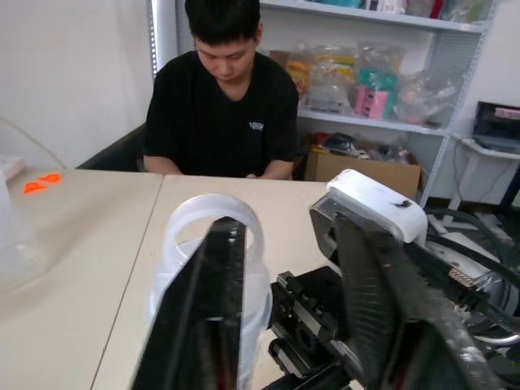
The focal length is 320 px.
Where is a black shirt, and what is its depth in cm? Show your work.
Position in the image: (224, 109)
Endpoints: (148, 111), (295, 116)
Size in pixels = √((295 - 148)² + (116 - 111)²) = 147 px
True size ≈ 44.7 cm
Distance = focal length × true size / size in pixels = 320 × 44.7 / 147 = 97.3 cm
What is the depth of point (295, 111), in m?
1.01
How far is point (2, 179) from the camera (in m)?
0.36
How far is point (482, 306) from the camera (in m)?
0.11
